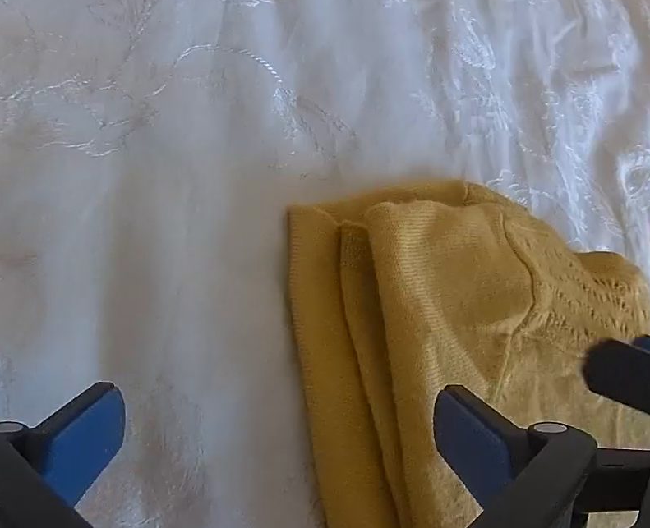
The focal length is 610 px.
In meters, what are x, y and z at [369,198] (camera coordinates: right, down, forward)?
(0.018, -0.027, 0.246)

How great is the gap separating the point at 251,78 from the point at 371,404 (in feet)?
0.432

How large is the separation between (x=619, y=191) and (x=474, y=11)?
15.5 cm

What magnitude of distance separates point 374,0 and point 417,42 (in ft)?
0.102

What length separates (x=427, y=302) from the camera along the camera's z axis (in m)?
0.226

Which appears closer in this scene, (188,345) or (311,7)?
(188,345)

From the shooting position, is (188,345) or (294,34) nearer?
(188,345)

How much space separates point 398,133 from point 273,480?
6.26 inches

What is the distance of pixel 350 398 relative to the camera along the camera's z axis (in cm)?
21.3

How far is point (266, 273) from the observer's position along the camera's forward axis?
0.693ft

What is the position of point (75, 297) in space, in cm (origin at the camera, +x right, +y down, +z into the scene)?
(-7.3, 1.0, 16.8)

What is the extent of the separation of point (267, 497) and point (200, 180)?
10.8 cm

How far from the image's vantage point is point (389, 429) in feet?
0.697

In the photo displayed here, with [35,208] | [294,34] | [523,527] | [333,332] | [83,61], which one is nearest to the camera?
[523,527]

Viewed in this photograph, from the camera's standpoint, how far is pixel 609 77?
1.419 feet

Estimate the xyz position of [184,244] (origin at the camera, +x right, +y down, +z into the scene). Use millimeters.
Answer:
(-46, -6, 195)

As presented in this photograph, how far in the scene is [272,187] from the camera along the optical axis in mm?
222

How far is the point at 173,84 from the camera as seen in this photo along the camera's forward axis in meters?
0.209

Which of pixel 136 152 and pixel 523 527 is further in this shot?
pixel 136 152

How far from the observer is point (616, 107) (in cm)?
42.4

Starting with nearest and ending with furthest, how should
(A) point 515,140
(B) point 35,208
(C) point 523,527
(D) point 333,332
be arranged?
(C) point 523,527 < (B) point 35,208 < (D) point 333,332 < (A) point 515,140

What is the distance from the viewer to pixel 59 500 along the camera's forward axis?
7.2 cm

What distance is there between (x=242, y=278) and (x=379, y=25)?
15.6 centimetres
